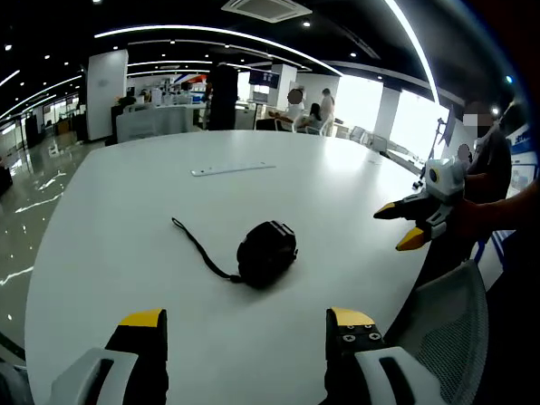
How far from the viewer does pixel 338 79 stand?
4.95 meters

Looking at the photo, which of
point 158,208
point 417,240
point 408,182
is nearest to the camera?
point 417,240

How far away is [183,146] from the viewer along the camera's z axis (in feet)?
2.40

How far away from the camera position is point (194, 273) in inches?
10.22

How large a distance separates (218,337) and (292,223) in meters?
0.27

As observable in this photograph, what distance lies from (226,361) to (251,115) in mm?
3803

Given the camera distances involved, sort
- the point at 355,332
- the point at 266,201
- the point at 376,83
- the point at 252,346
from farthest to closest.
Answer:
the point at 376,83 → the point at 266,201 → the point at 252,346 → the point at 355,332

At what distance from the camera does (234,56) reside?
5.13 m

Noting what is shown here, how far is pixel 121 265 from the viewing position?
0.23 meters

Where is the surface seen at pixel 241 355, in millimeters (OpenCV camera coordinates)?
(-30, 178, 171)

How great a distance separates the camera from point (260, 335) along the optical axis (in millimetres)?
197

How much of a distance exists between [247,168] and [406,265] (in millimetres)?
520

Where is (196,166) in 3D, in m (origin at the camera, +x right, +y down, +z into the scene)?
(-0.232, -0.118, 0.572)

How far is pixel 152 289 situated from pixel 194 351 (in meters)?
0.11

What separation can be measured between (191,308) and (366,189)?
0.64 m

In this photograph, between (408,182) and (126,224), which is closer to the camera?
(126,224)

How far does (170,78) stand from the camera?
4.77 m

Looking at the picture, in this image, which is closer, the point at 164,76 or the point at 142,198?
the point at 142,198

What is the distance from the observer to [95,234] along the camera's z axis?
26.7 cm

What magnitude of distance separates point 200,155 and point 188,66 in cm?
669.8

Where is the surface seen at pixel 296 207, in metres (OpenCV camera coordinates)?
(0.063, 0.010, 0.453)

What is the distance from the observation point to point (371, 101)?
4.40 m

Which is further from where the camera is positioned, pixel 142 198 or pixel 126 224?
pixel 142 198
